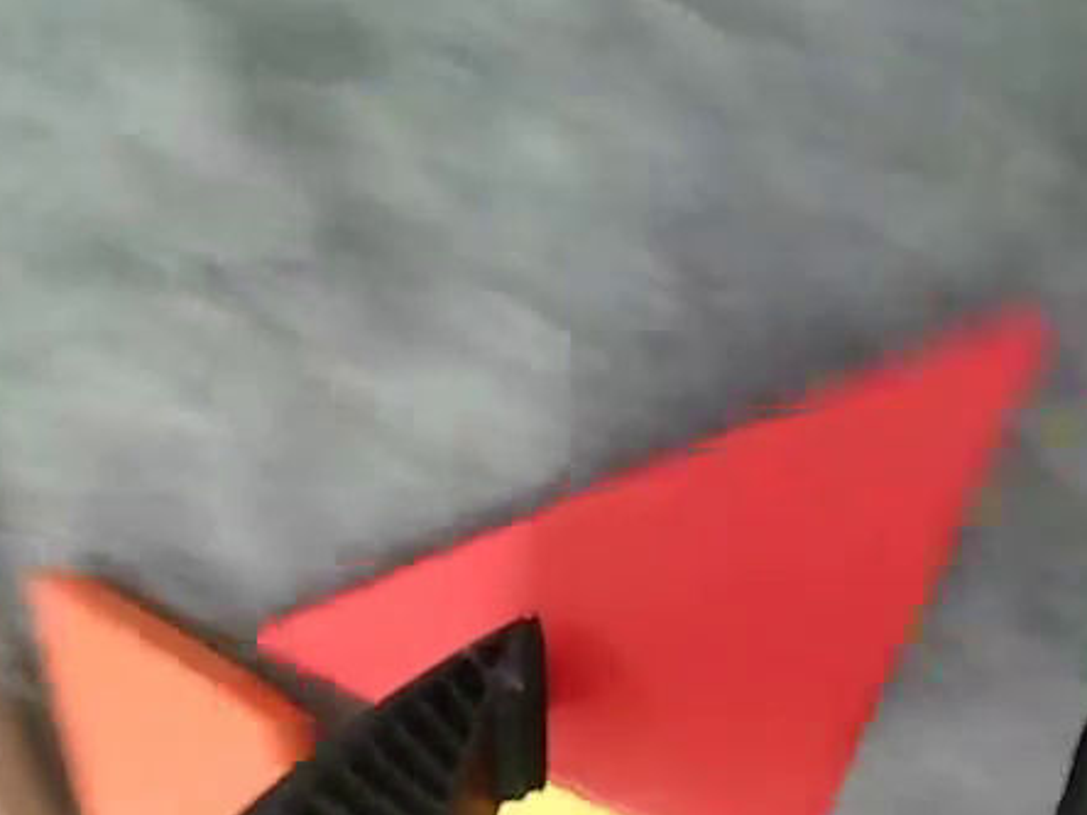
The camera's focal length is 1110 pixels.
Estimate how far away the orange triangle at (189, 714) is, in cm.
13.4
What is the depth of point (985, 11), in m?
0.112
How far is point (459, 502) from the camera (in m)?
0.128
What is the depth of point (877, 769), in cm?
13.3
